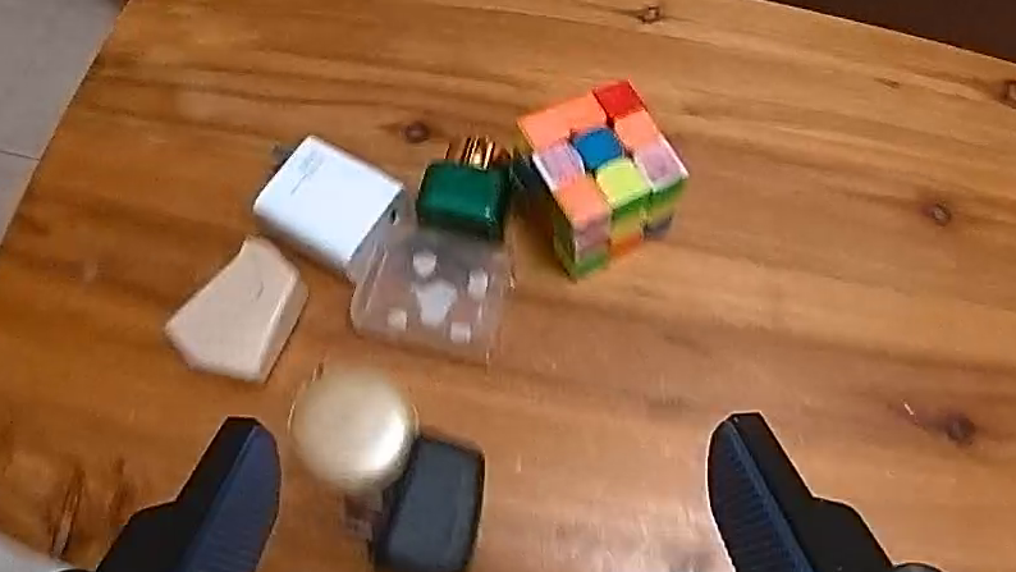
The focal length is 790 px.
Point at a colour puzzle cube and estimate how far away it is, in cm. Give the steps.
Position in the image: (602, 170)
Edges: (568, 100), (636, 243)
Apparent size = √((636 − 568)² + (243 − 100)²) = 158 px
Actual size ≈ 6.7 cm
Distance from the camera = focal length × actual size / apparent size = 790 × 6.7 / 158 = 33.5 cm
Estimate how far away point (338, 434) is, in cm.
29.9
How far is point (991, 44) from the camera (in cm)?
97.3
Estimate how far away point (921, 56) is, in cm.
40.4
